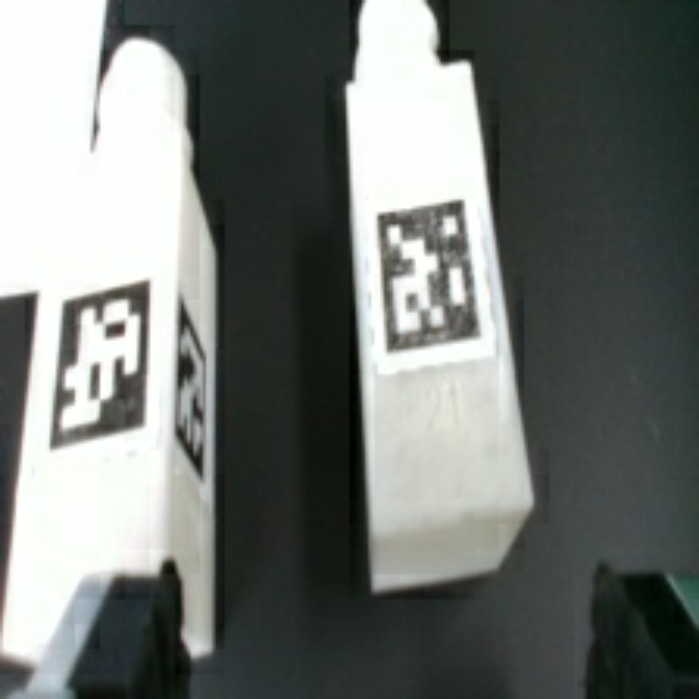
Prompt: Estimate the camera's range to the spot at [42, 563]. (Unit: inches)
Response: 3.7 in

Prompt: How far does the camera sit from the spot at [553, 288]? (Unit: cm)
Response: 13.7 cm

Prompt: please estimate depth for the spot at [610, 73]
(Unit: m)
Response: 0.156 m

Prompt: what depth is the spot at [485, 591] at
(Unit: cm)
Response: 11.7 cm

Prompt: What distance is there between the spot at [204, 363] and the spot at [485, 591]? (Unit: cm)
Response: 7.6 cm

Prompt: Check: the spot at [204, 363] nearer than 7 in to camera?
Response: Yes

